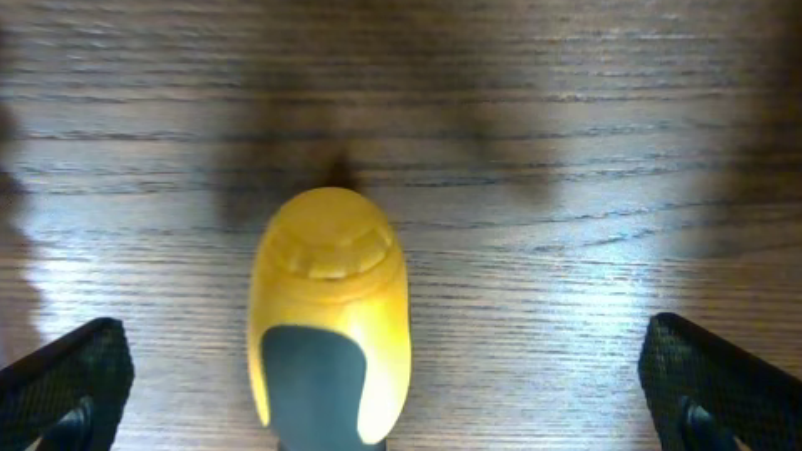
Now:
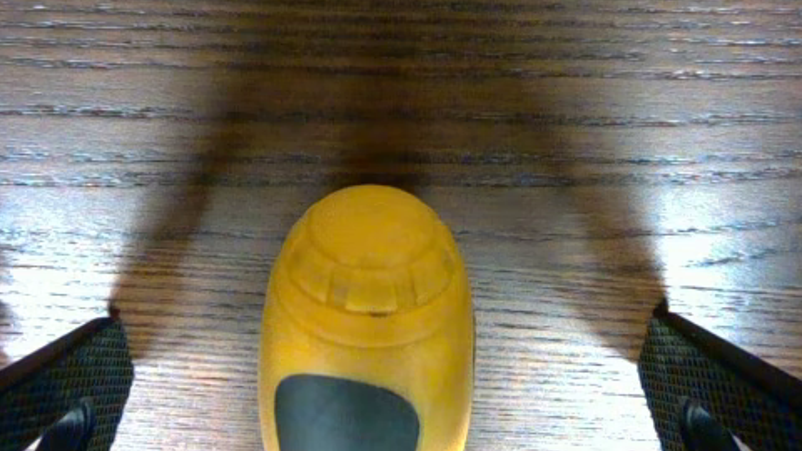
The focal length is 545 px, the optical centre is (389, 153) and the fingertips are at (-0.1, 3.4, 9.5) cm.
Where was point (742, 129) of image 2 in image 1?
[615, 138]
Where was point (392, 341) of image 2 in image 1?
[342, 298]
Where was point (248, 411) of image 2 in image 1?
[240, 375]
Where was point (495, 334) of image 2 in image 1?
[438, 304]
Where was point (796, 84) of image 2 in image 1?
[651, 104]
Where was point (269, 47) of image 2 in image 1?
[251, 85]
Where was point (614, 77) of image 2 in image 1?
[513, 101]
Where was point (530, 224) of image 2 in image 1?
[458, 215]
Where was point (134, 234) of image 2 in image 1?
[146, 231]
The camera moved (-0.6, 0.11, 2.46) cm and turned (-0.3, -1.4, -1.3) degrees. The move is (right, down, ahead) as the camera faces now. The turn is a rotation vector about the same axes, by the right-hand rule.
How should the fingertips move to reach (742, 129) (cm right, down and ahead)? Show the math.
In image 1: (615, 138)
Lens distortion: small
Without the rotation = (615, 138) rotated by (0.3, 1.4, 1.3) degrees = (631, 140)
Shift in x = 631 - 742 = -111 px
Pixels from centre = 631 - 389 = 242 px
Depth = (focal length · move right - pixels from centre · move ahead) / shift = (545 · (-0.6) - 242 · 2.46) / (-111) = (-327 - 595.32) / (-111) = -922.32 / (-111) = 8.3 cm
Right of the camera = (x - centre x) · depth / focal length = (742 - 389) · 8.3 / 545 = 5.4 cm
Down from the camera = (y - centre y) · depth / focal length = (129 - 153) · 8.3 / 545 = -0.4 cm
From the fingertips = (right, down, depth) - fingertips = (5.4, -0.4, 8.3) - (-0.1, 3.4, 9.5) = (5.5, -3.8, -1.2) cm
If I closed now, would that point be between the fingertips? no
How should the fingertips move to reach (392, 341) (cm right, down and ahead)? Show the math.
In image 1: (342, 298)
Lens distortion: small
Without the rotation = (342, 298) rotated by (0.3, 1.4, 1.3) degrees = (352, 294)
Shift in y = 294 - 341 = -47 px
Pixels from centre = 294 - 153 = 141 px
Depth = (focal length · move down - pixels from centre · move ahead) / shift = (545 · 0.11 - 141 · 2.46) / (-47) = (59.95 - 346.86) / (-47) = -286.91 / (-47) = 6.1 cm
Right of the camera = (x - centre x) · depth / focal length = (392 - 389) · 6.1 / 545 = 0.0 cm
Down from the camera = (y - centre y) · depth / focal length = (341 - 153) · 6.1 / 545 = 2.1 cm
From the fingertips = (right, down, depth) - fingertips = (0.0, 2.1, 6.1) - (-0.1, 3.4, 9.5) = (0.1, -1.3, -3.4) cm
If I closed now, would that point be between the fingertips? no
